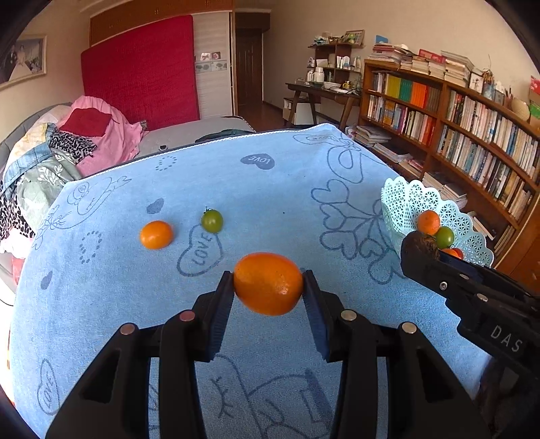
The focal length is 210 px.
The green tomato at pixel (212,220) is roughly 3.0 cm across.
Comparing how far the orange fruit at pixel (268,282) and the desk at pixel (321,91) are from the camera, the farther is the desk.
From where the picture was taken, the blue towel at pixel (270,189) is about 33.7 cm away.
